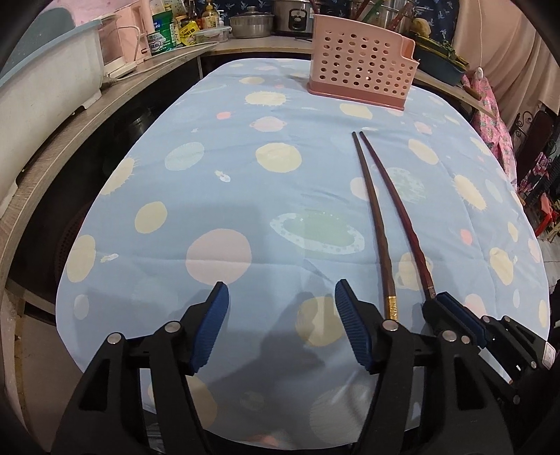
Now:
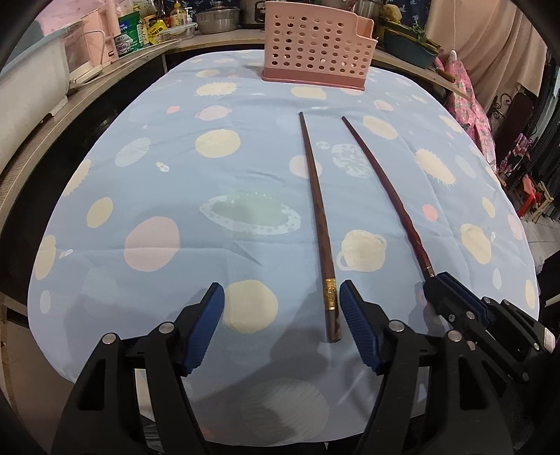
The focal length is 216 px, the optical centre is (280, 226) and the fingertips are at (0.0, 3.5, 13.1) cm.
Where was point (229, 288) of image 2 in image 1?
[303, 303]
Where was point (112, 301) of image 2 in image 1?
[169, 313]
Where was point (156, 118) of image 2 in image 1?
[207, 123]
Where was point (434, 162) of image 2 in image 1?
[469, 188]
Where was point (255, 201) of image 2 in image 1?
[323, 220]
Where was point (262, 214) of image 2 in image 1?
[330, 234]
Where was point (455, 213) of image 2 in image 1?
[486, 237]
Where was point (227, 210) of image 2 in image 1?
[298, 228]
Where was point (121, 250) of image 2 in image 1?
[182, 260]
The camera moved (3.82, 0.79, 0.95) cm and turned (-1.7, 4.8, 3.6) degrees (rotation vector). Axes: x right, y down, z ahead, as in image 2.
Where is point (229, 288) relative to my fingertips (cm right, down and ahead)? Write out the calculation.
Same point in image 1: (303, 303)
Lens distortion: small
Without the rotation = (303, 303) rotated by (1.7, -4.8, -3.6) degrees = (289, 294)
Shift in x = 289 - 229 = 60 px
Pixels from centre = 289 - 280 = 9 px
Depth = (focal length * move right - pixels from centre * move ahead) / shift = (216 * 3.82 - 9 * 0.95) / 60 = (825.12 - 8.55) / 60 = 816.57 / 60 = 13.6 cm
Right of the camera ~ -3.4 cm
Down from the camera ~ 4.1 cm
From the fingertips = (right, down, depth) - fingertips = (-3.4, 4.1, 13.6) - (0.0, 3.5, 13.1) = (-3.4, 0.6, 0.5) cm
Between the fingers? maybe
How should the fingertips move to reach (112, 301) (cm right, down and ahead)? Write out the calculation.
Same point in image 1: (169, 313)
Lens distortion: too large to triangulate
Depth by eye ~ 11.1 cm
Right of the camera ~ -11.9 cm
Down from the camera ~ 5.2 cm
From the fingertips = (right, down, depth) - fingertips = (-11.9, 5.2, 11.1) - (0.0, 3.5, 13.1) = (-11.9, 1.7, -2.0) cm
Between the fingers? no
